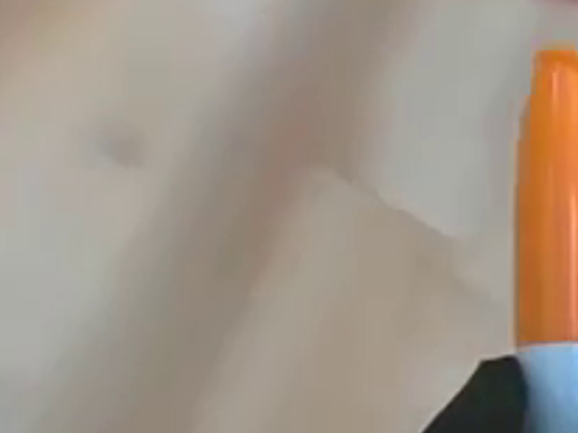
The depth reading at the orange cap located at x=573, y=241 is 99 millimetres.
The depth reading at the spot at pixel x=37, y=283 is 242 millimetres.
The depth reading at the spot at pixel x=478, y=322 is 280 millimetres.
